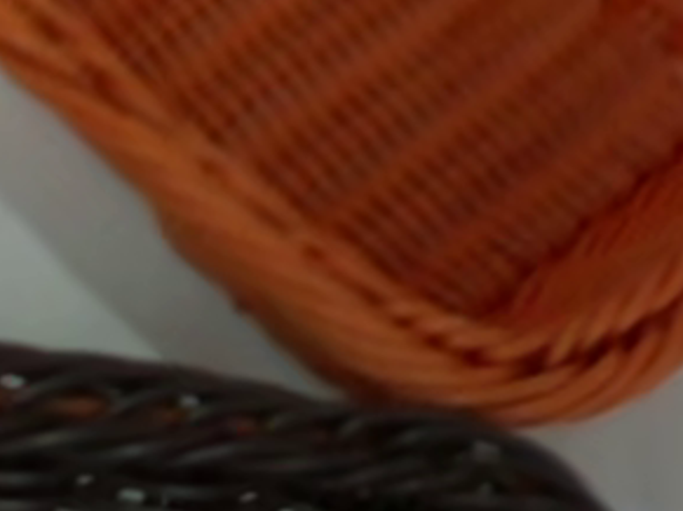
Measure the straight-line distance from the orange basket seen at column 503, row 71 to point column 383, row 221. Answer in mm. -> 53
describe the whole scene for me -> A close, blurry view shows an orange woven basket with a braided rim filling most of the upper part of the frame. Part of a dark woven item overlaps the view at the bottom left, and the surface behind them is plain light grey.
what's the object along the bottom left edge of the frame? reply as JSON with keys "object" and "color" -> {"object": "woven basket", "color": "dark brown or black"}
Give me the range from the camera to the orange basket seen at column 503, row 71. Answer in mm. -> 338
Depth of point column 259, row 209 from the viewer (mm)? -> 219
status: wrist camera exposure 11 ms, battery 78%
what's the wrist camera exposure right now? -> The wrist camera exposure is 11 ms.
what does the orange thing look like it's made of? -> It looks like woven wicker or a plastic imitation of it.
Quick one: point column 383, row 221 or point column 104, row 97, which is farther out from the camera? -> point column 383, row 221
